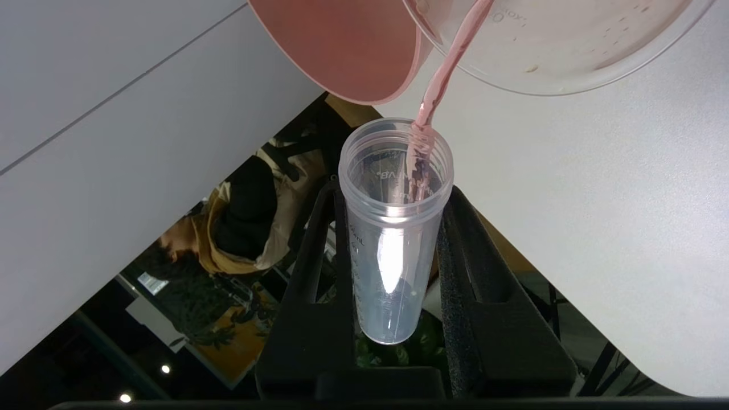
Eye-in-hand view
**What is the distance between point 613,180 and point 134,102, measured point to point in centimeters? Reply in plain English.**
The estimated distance from point 134,102 to point 613,180 is 43.0 cm.

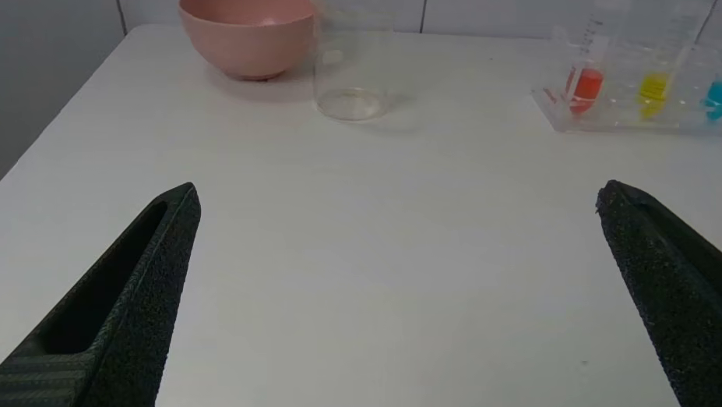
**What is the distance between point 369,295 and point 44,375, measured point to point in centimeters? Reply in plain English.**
The estimated distance from point 44,375 to point 369,295 is 26.9 cm.

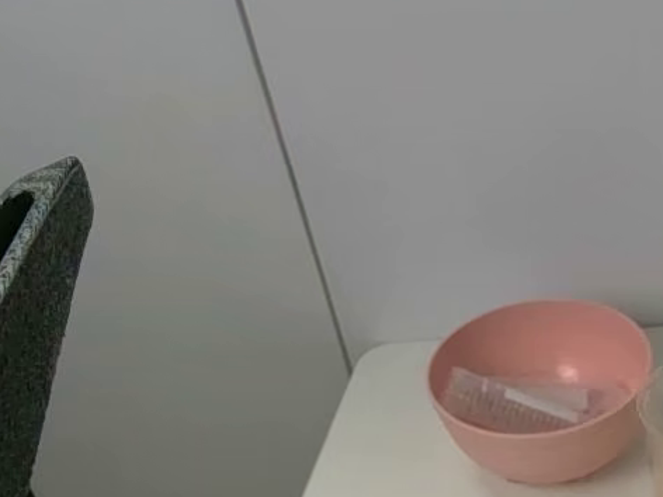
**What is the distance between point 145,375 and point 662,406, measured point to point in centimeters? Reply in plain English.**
The estimated distance from point 662,406 to point 145,375 is 54.1 cm.

